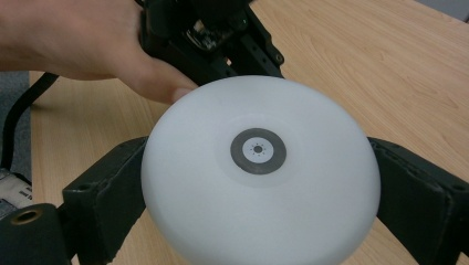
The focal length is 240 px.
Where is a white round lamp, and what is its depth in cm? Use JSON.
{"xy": [261, 173], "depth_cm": 7.2}
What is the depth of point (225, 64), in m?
0.139
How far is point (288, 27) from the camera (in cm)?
36.5
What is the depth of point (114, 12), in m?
0.142
